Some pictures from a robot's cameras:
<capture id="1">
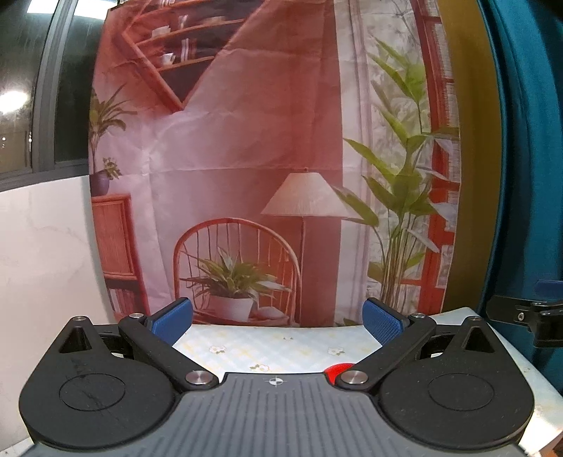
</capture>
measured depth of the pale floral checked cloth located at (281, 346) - 66.8 cm
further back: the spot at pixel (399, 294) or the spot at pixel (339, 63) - The spot at pixel (399, 294)
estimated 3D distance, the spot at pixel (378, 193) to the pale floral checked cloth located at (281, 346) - 50.5 cm
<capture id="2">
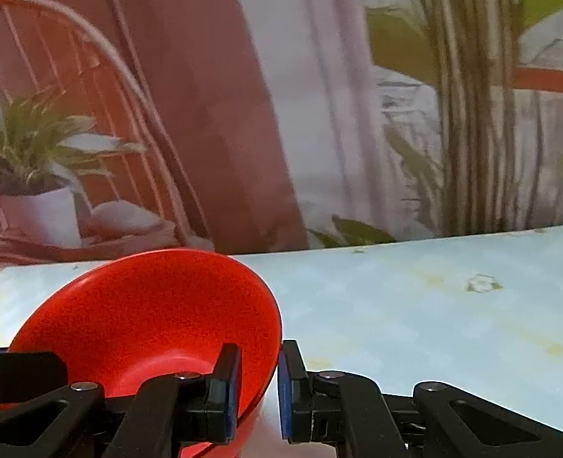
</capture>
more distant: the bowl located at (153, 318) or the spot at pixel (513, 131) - The spot at pixel (513, 131)
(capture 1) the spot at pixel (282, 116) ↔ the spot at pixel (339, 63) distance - 24.1 cm
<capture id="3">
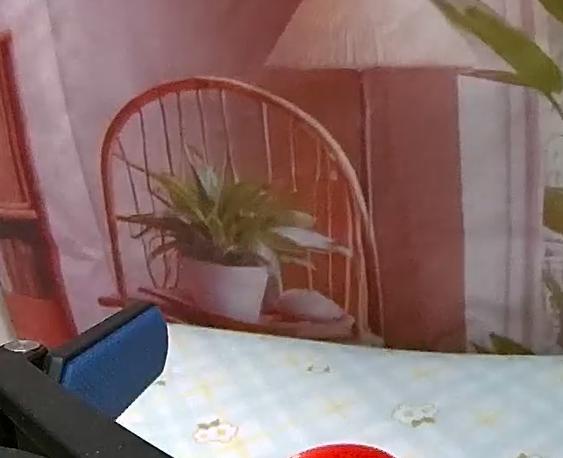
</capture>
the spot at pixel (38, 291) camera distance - 112.1 cm
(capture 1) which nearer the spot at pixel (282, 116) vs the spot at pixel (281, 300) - The spot at pixel (282, 116)
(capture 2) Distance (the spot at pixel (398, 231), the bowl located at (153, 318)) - 31.7 cm
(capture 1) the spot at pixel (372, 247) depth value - 75.0 cm
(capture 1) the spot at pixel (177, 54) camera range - 63.5 cm
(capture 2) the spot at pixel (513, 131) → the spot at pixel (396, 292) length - 17.2 cm
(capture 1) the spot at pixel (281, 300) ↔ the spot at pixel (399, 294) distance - 38.4 cm
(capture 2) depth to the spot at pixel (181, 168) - 47.4 cm
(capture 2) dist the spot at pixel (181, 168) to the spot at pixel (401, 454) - 43.9 cm
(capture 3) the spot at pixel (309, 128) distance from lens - 77.9 cm
